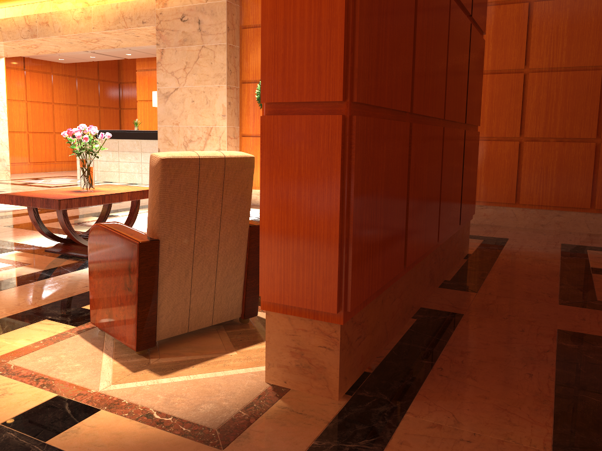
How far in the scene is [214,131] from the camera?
7.82 meters

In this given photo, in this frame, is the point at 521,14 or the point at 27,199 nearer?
the point at 27,199

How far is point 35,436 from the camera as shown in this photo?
1.79 metres

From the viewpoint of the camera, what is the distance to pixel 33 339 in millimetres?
2646

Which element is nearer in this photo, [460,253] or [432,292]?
[432,292]

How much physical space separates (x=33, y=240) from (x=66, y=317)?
8.23ft

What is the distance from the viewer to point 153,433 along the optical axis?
5.99 feet

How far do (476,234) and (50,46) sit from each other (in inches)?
344

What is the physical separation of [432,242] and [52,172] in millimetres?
13225

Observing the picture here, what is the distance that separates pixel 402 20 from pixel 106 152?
1036 centimetres

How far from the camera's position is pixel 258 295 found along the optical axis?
9.47 feet

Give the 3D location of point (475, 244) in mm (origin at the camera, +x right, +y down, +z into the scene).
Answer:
(1760, 403, 5261)

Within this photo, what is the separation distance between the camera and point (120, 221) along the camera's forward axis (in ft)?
20.8

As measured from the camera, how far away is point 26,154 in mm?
13632

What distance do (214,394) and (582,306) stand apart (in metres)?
2.46

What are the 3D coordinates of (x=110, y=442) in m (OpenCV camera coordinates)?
(-0.65, 0.81, 1.77)

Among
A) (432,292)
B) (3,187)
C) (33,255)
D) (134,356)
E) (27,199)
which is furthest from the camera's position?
(3,187)

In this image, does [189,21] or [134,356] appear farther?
[189,21]

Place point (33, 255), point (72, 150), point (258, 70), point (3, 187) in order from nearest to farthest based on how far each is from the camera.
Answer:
point (33, 255) → point (258, 70) → point (3, 187) → point (72, 150)

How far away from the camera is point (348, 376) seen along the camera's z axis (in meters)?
2.16

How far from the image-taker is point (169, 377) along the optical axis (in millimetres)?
2250

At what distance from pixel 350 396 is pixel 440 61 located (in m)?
2.00

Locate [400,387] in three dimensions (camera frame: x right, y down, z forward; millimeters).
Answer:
(419, 771, 2190)
